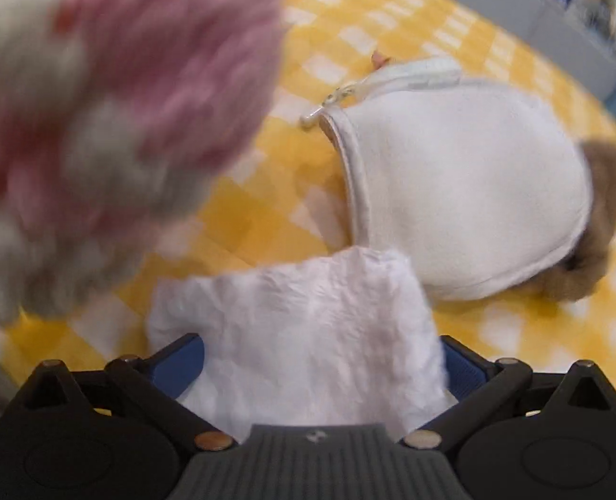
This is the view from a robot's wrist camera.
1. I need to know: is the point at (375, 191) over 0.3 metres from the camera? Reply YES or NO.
NO.
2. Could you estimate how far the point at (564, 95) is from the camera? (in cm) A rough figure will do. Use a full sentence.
Looking through the camera, the point at (564, 95) is about 34 centimetres away.
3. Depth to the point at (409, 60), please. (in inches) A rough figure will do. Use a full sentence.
From where the picture was taken, the point at (409, 60) is about 11 inches away.
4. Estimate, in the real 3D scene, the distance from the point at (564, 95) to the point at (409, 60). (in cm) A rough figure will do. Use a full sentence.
The segment joining the point at (564, 95) and the point at (409, 60) has a length of 25 centimetres.
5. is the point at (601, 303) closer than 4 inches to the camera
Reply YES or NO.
NO.
